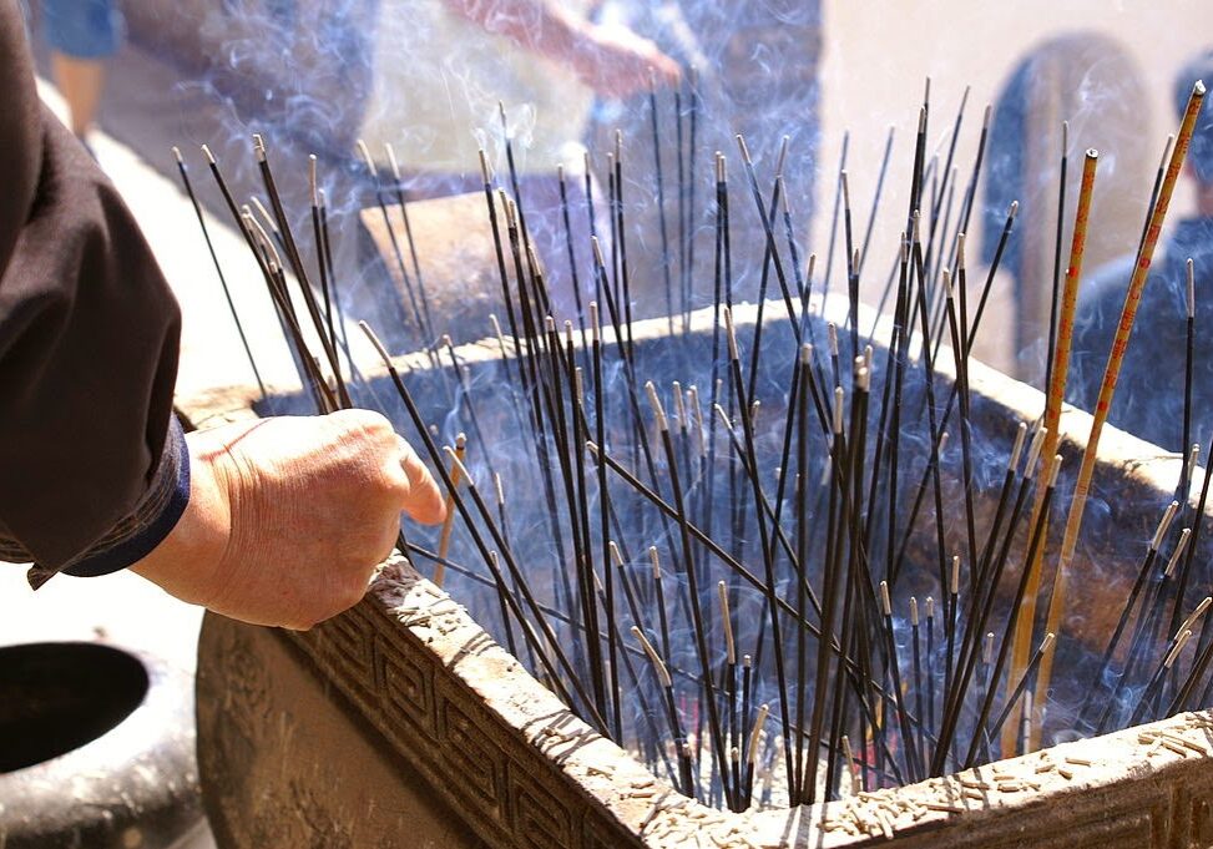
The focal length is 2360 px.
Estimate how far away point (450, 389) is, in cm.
157.9
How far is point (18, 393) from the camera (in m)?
0.95
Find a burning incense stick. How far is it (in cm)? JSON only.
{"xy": [1112, 379], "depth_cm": 112.1}
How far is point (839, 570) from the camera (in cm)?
96.4
